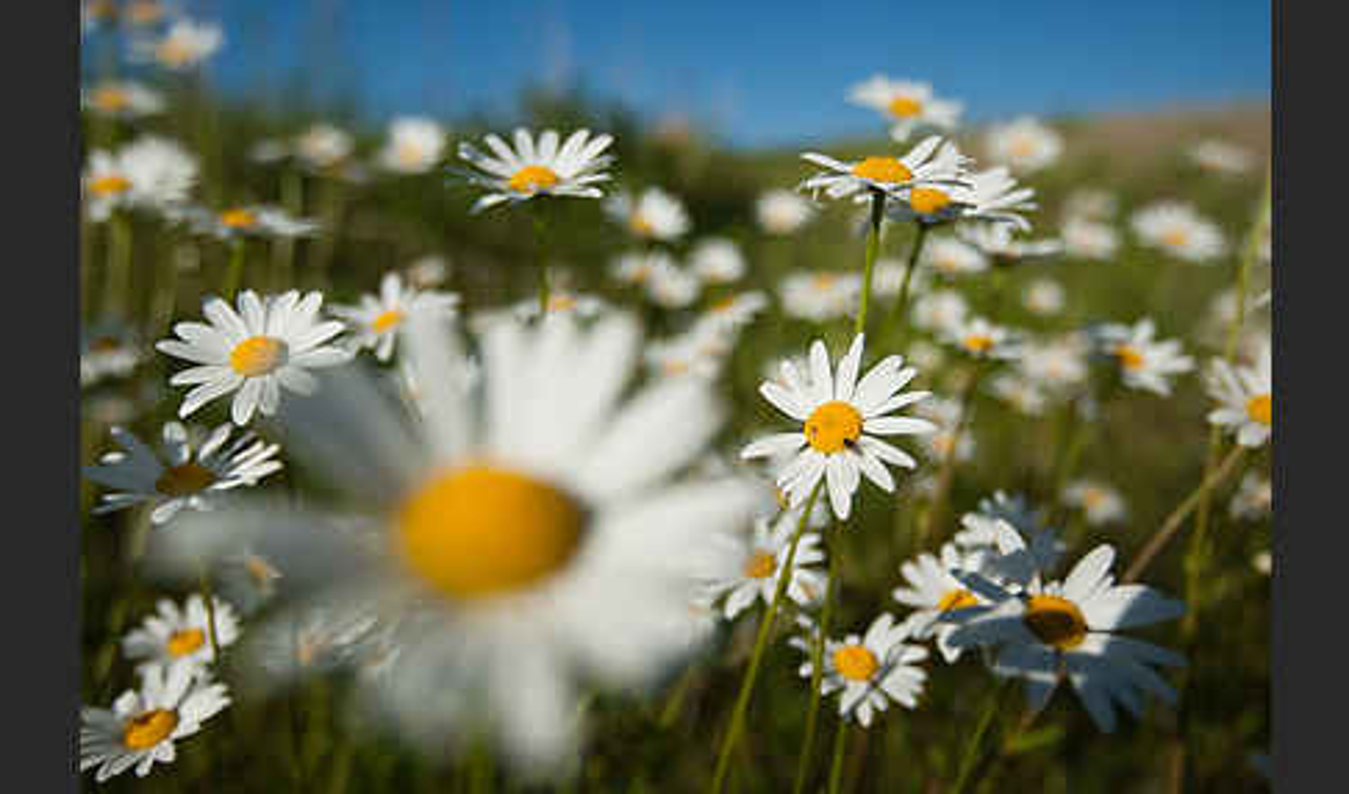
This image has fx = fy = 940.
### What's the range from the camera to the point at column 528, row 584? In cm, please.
It's roughly 7.3 cm from the lens.

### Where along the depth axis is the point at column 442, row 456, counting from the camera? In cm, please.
Depth: 8.5 cm.

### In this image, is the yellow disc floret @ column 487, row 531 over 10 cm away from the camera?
no

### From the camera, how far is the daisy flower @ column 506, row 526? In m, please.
The daisy flower @ column 506, row 526 sits about 0.076 m away.

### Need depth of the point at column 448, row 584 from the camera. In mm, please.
It's 73 mm away.

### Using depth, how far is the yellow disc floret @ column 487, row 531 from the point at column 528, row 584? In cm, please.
My estimate is 0.6 cm.

